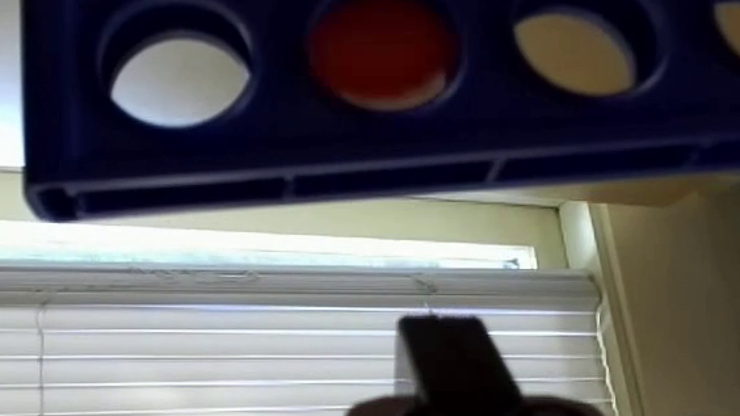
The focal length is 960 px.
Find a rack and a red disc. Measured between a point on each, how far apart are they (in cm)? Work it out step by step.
Rack: pixel (269, 137), depth ~ 15.3 cm
Red disc: pixel (385, 50), depth ~ 16.0 cm
Difference across the image ~ 2.5 cm
Depth difference = 16.0 - 15.3 = 0.7 cm
Distance = sqrt(difference across the image**2 + depth difference**2) = sqrt(2.5**2 + 0.7**2) = 2.6 cm
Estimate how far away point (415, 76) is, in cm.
15.9
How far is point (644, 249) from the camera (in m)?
0.844
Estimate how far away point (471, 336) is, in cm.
15.8
